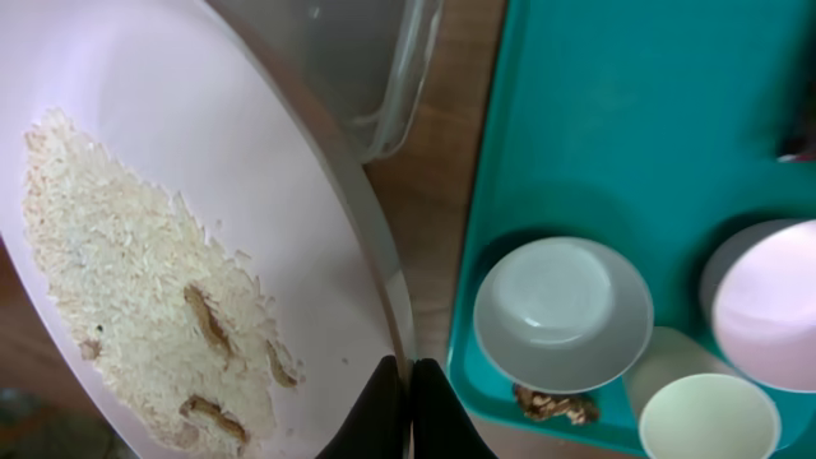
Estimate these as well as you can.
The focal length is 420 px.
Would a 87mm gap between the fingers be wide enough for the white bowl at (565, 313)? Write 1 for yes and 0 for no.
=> 0
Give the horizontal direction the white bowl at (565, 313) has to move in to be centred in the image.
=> Left.
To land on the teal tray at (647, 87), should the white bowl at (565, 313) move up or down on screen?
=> Up.
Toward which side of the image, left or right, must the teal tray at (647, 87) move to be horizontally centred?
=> Left.
